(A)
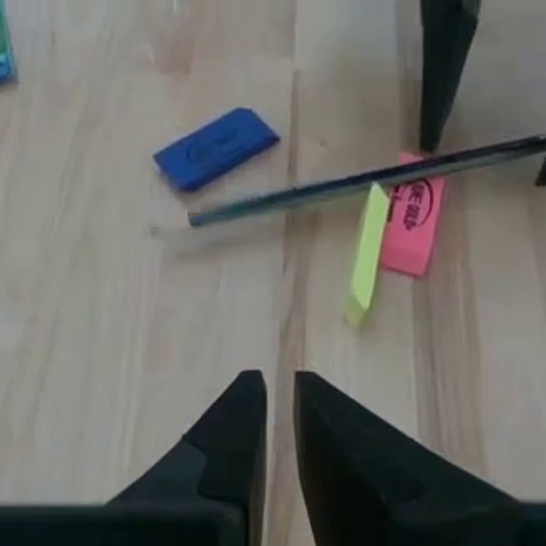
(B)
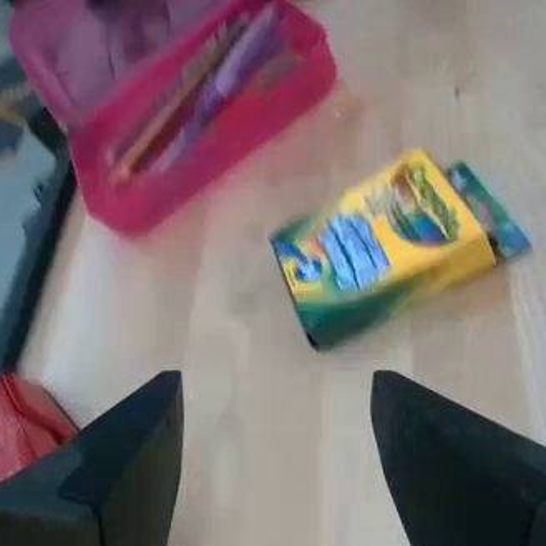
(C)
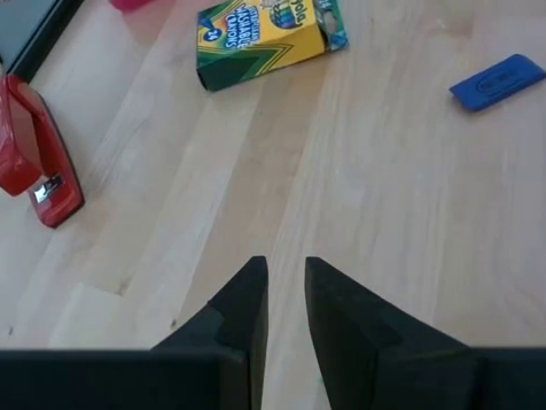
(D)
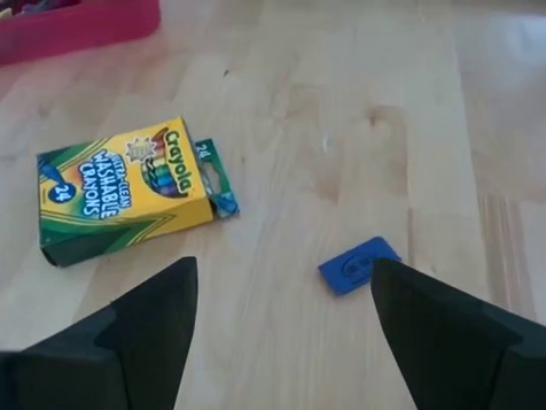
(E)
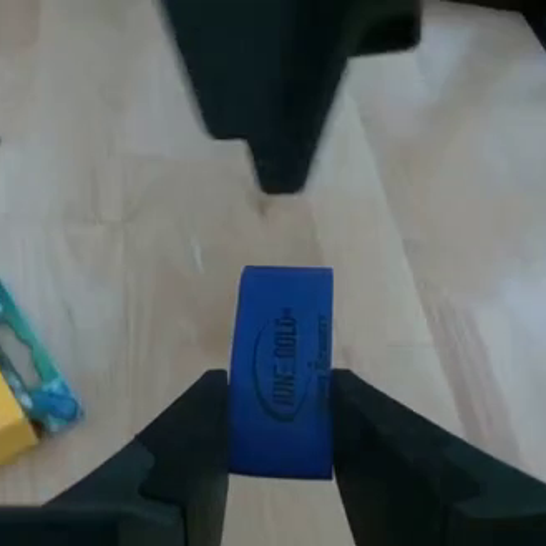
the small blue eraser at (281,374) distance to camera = 10.5 cm
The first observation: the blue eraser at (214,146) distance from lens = 21.3 cm
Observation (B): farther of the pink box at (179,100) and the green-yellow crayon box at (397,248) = The pink box
